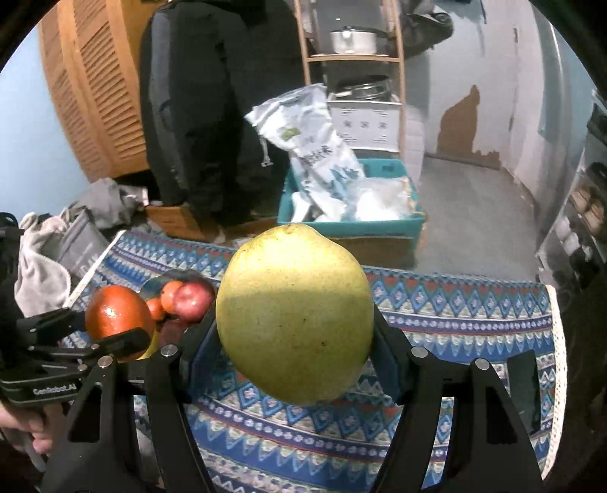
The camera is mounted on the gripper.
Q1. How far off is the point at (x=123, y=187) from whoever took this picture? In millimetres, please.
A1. The camera depth at the point at (x=123, y=187) is 914 mm.

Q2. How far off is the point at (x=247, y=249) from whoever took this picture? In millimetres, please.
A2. The camera depth at the point at (x=247, y=249) is 98 mm.

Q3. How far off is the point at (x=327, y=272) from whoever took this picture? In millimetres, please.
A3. The camera depth at the point at (x=327, y=272) is 89 mm.

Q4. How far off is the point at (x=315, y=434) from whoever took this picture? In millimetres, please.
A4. The camera depth at the point at (x=315, y=434) is 234 mm.

